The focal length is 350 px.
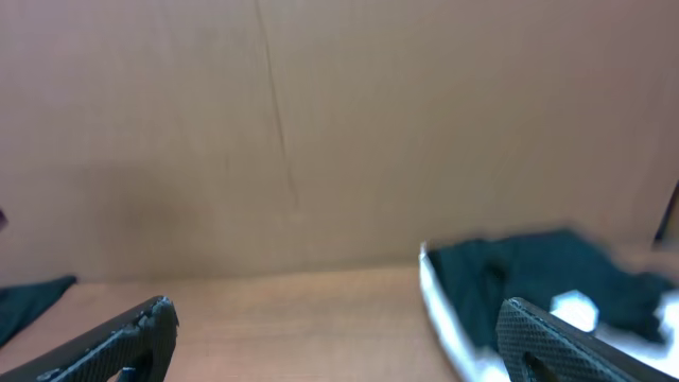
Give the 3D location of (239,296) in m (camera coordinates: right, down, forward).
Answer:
(-0.181, 0.200, 0.640)

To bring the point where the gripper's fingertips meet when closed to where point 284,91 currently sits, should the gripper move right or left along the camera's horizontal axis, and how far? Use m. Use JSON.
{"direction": "left", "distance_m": 0.078}

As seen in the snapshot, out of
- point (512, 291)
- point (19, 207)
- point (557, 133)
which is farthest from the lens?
point (19, 207)

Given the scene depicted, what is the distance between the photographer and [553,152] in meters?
0.559

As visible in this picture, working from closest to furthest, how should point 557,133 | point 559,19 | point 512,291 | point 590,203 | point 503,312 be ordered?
1. point 503,312
2. point 512,291
3. point 559,19
4. point 557,133
5. point 590,203

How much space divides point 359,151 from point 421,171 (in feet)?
0.369

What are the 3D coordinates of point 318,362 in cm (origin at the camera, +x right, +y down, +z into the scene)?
(-2.5, 24.4, 48.4)

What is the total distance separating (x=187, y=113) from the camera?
0.545 m

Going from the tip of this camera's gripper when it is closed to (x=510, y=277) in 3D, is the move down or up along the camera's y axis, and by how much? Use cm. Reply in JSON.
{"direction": "down", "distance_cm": 7.3}

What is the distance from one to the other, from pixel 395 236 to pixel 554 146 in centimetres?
30.4

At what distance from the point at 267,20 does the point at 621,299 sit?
0.552 meters

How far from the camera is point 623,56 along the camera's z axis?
1.598 ft

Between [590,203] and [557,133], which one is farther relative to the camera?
[590,203]

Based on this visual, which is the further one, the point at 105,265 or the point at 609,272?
the point at 105,265

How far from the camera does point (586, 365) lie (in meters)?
0.063

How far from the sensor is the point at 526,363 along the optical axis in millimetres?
82

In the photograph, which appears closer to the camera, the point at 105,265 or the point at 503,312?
the point at 503,312

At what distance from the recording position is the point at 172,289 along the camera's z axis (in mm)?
686

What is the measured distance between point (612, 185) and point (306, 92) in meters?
0.542

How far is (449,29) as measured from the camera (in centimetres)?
47.6

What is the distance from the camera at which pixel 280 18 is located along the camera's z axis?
476mm

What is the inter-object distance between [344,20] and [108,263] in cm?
66.2

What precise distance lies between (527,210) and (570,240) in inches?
5.44

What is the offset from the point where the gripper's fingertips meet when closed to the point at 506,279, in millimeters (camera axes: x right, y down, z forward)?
(206, 74, 319)

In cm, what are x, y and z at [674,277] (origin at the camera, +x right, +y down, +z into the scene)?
(54.1, 14.1, 54.8)

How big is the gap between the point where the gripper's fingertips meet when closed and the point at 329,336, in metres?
0.470

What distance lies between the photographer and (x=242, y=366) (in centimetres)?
49.3
